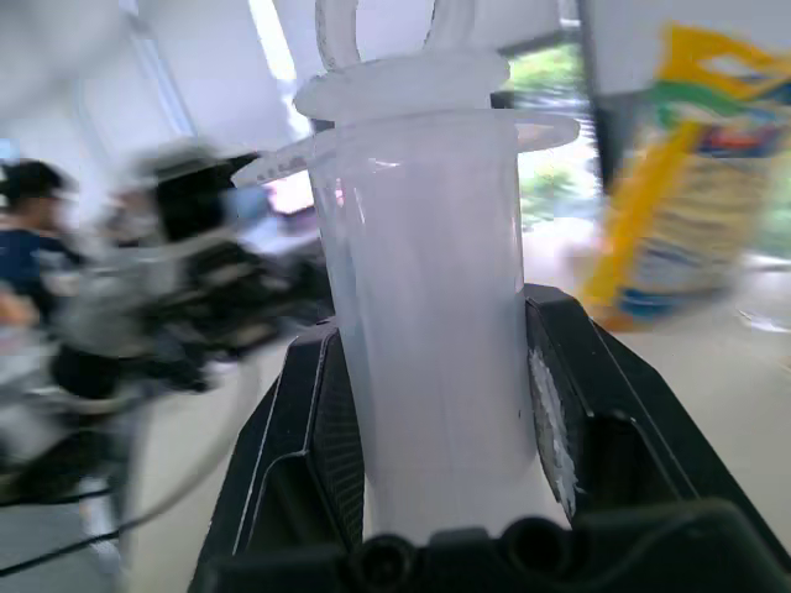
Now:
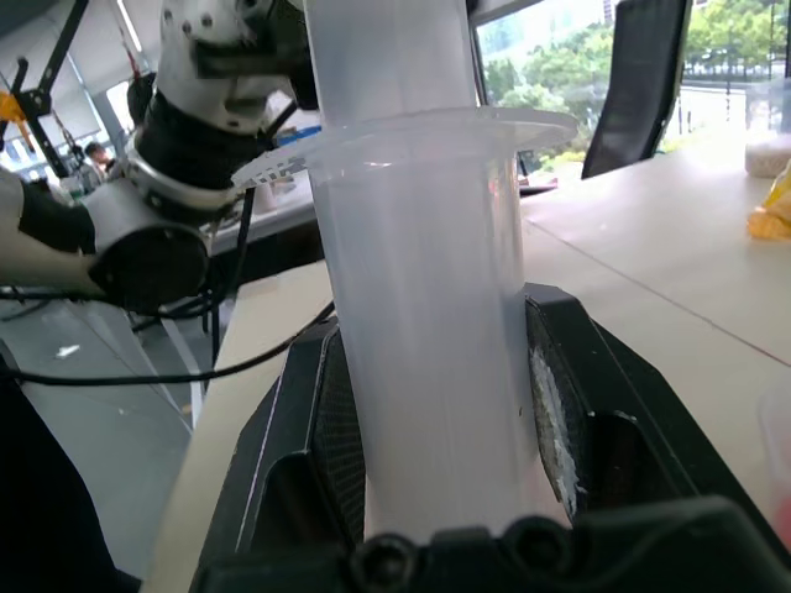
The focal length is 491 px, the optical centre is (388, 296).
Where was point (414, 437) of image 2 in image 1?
moved
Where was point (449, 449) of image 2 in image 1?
moved
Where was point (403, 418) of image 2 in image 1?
moved
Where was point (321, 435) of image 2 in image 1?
on the gripper
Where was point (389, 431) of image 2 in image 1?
moved
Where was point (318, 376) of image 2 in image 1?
on the gripper
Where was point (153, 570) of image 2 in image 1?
out of view
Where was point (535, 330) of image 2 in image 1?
on the gripper
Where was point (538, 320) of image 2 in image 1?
on the gripper
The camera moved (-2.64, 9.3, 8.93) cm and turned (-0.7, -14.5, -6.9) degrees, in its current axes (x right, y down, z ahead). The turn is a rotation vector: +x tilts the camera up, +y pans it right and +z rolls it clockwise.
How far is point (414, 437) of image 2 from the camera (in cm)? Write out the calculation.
In image 1: it moved, so can't triangulate
Estimated depth ≈ 8.0 cm
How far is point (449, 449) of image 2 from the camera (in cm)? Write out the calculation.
In image 1: it moved, so can't triangulate
Estimated depth ≈ 8.0 cm
